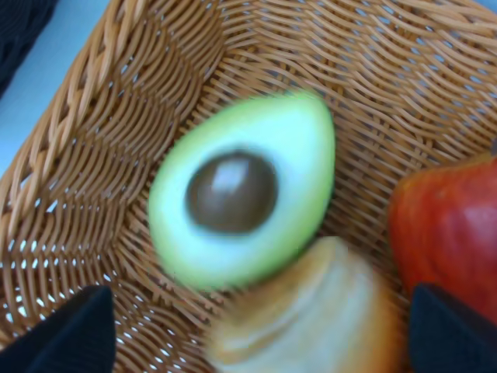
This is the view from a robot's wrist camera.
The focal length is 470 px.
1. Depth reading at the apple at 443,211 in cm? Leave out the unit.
15.1
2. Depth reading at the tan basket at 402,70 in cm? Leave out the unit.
19.8
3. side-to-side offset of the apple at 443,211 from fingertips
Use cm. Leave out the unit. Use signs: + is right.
5.8
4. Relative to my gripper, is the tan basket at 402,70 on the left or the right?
right
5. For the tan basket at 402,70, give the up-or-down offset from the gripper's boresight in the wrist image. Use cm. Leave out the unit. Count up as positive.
4.5
